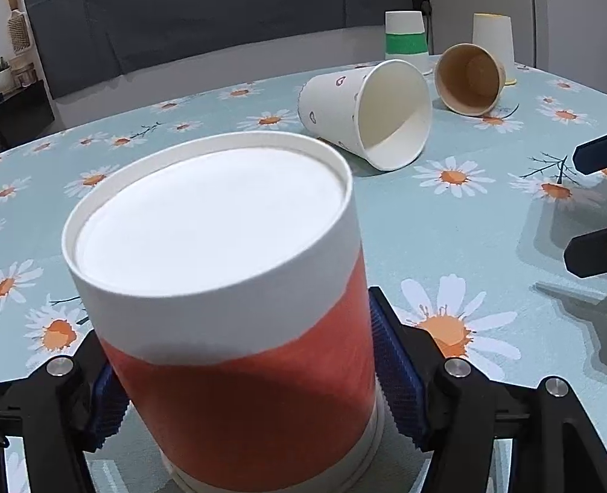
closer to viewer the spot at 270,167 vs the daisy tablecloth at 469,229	The spot at 270,167.
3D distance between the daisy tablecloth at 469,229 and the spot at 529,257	0.04 metres.
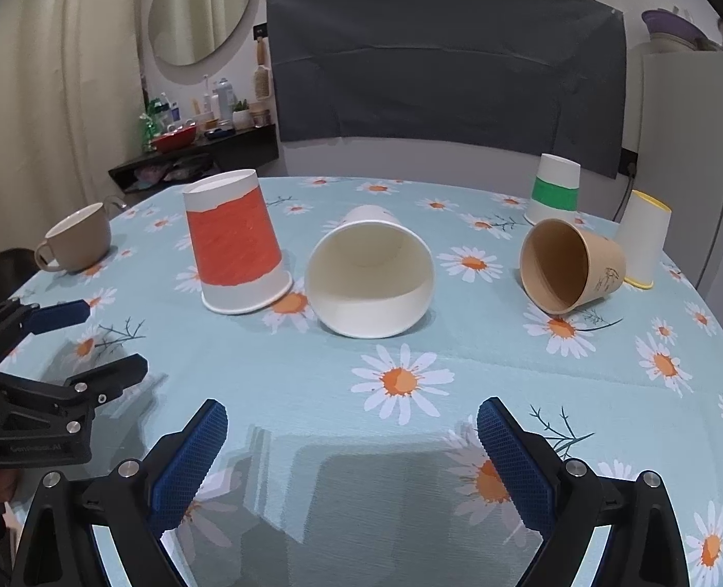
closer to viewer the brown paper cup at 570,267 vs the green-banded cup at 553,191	The brown paper cup.
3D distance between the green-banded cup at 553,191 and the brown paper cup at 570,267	0.14 metres.
